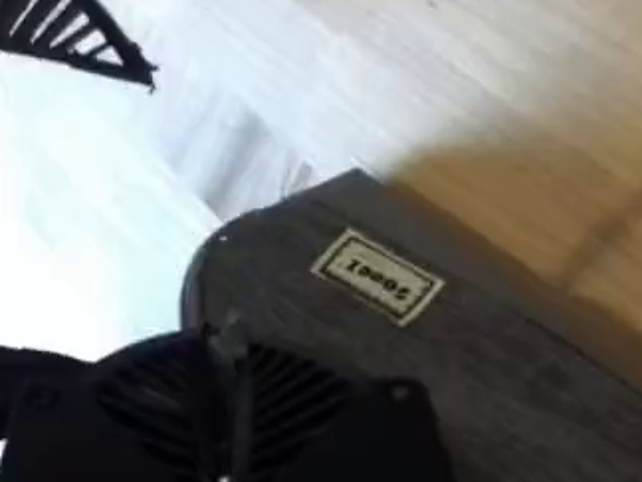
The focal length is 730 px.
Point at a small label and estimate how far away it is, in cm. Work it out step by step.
Location: (375, 274)
Edge pixels: (329, 245), (426, 306)
Span in the image = sqrt((426 - 329)^2 + (306 - 245)^2) = 115 px
Physical span: about 3.6 cm
Distance = focal length * physical span / span in the image = 730 * 3.6 / 115 = 22.9 cm
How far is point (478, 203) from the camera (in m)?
0.247
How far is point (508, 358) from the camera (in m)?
0.214
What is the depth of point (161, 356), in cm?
16.0
